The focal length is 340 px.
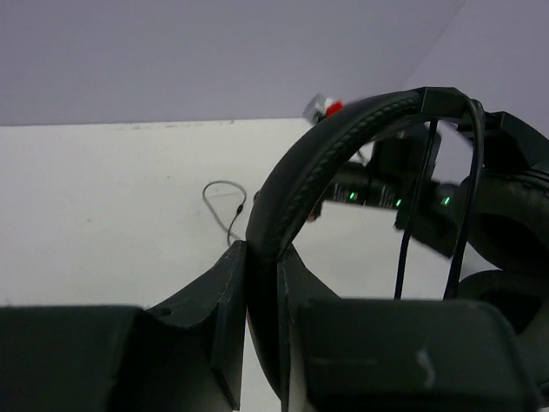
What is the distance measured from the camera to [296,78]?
0.826m

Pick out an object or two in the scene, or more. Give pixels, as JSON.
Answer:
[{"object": "headband", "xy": [331, 139]}]

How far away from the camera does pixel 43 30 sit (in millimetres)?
560

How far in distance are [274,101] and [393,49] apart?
320 mm

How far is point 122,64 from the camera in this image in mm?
653

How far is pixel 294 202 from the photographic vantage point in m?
0.117

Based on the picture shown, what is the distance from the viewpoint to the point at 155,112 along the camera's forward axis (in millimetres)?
780

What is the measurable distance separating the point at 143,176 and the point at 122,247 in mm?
165

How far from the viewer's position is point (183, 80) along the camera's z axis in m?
0.728

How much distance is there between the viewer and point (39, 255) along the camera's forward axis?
58.1cm

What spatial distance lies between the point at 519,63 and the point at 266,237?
0.801 m

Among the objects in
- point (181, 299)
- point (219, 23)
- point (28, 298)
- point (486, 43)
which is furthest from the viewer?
point (486, 43)

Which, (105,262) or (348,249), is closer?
(105,262)

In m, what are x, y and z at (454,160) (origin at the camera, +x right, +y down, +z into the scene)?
(0.449, -0.114, 0.840)

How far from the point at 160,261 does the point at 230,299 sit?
1.952 ft

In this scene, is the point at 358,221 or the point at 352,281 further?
the point at 358,221

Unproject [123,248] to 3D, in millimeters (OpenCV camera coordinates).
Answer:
(-281, 79, 630)

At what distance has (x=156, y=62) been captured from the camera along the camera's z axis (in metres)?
0.672
